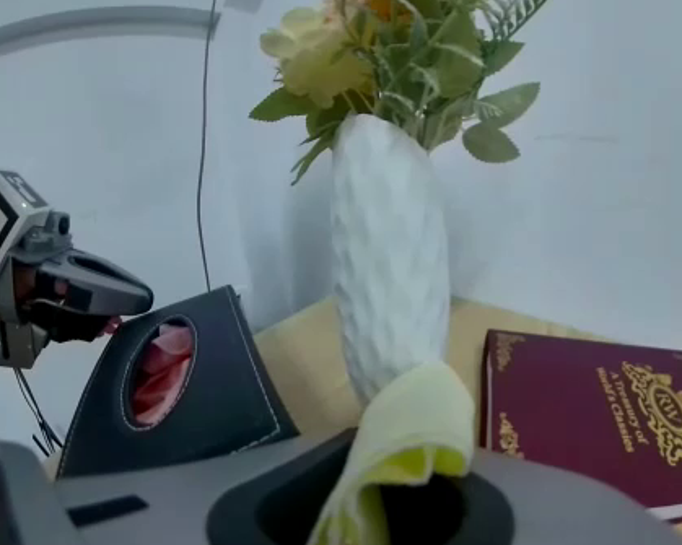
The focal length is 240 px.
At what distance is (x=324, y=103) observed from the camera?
12.4 centimetres

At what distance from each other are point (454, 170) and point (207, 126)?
2.070ft

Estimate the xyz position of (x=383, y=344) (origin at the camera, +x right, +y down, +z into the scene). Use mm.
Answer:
(23, 38, 126)

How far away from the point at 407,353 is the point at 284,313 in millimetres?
713

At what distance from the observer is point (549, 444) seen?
0.281 feet

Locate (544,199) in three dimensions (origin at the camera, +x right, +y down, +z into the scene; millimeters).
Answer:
(233, -94, 229)

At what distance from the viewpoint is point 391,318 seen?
12.0 centimetres

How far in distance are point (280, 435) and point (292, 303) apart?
2.362 ft

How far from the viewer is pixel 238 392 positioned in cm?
10.0

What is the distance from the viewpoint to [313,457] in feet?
0.23

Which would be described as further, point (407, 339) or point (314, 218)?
point (314, 218)

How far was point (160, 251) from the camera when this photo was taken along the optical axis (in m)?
0.56

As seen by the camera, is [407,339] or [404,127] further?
[407,339]

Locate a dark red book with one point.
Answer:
(619, 415)

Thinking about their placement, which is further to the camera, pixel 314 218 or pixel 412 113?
pixel 314 218

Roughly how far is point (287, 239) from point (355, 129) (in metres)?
0.59

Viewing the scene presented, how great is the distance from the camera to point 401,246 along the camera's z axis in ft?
0.36

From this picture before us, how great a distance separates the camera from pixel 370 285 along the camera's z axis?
0.388 ft
